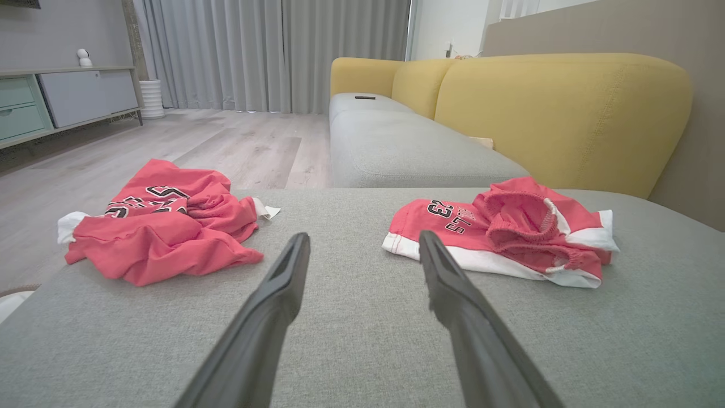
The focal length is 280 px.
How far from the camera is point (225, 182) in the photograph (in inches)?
16.28

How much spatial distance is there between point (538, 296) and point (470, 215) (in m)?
0.125

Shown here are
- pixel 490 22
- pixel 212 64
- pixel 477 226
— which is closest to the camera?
pixel 477 226

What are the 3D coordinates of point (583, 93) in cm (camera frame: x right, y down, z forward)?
(59.2, -32.9, 71.5)

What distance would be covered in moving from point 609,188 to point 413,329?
0.842 metres

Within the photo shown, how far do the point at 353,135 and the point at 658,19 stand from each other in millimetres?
1021

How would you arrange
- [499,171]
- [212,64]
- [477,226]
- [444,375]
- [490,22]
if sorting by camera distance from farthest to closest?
1. [212,64]
2. [490,22]
3. [499,171]
4. [477,226]
5. [444,375]

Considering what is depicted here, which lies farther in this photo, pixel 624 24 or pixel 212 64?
pixel 212 64

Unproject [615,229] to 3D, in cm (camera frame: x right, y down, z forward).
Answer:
(39.2, 2.1, 41.4)

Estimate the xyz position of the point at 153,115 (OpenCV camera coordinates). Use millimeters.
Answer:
(-2181, -1048, 2813)

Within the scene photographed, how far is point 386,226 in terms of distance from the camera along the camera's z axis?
381 mm

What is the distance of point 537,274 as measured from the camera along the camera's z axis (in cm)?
29.4

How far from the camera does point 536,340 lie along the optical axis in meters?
0.239

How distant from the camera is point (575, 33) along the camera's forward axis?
107.8cm

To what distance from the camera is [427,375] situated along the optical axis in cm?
20.9

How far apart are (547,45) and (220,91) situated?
3.591 meters

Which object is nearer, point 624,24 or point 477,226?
point 477,226

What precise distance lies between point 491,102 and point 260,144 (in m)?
1.715

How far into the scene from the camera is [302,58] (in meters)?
3.455

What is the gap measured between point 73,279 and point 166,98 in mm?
4152

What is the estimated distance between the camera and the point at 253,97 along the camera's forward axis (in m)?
3.563

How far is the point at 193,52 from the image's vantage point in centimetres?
324.9
